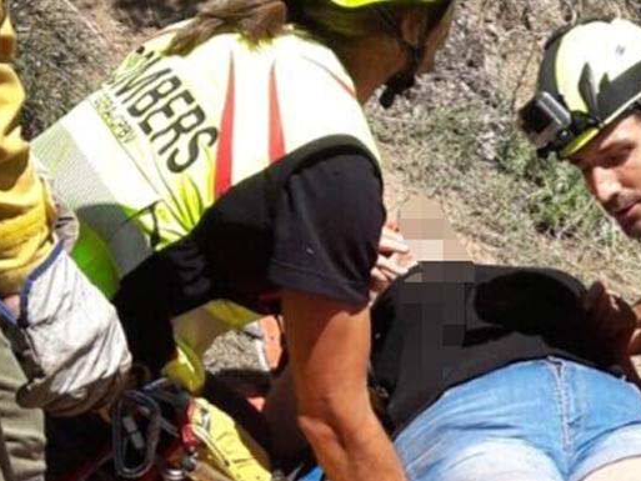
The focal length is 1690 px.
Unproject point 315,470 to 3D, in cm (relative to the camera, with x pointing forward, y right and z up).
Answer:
(386, -1, -52)

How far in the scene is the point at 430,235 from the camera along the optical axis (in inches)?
163

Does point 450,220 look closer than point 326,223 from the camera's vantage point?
No

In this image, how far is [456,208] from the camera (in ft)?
19.6

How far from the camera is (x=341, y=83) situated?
334 cm

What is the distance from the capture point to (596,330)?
4244 mm

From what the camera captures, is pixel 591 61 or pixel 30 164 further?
pixel 591 61

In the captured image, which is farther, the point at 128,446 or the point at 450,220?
the point at 450,220

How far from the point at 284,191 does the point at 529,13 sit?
13.4 feet

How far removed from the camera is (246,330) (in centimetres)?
490

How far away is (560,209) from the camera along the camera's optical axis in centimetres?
608

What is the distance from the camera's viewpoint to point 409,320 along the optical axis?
13.1ft

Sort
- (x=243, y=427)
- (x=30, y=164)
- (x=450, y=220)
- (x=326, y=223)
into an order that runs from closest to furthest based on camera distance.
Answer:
(x=30, y=164) < (x=326, y=223) < (x=243, y=427) < (x=450, y=220)

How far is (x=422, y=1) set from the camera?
11.3 feet

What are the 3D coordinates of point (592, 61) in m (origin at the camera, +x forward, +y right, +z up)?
(4.40, 0.71, 0.46)

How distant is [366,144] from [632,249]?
3.06 m

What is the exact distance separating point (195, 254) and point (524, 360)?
3.21 feet

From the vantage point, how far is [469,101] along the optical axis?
6.50 m

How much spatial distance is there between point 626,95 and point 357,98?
1.14 meters

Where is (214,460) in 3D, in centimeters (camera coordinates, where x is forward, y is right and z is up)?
(362, -23, -47)

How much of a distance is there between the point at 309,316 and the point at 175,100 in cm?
54

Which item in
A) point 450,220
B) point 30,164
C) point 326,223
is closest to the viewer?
point 30,164

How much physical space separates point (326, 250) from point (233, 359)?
1765 mm
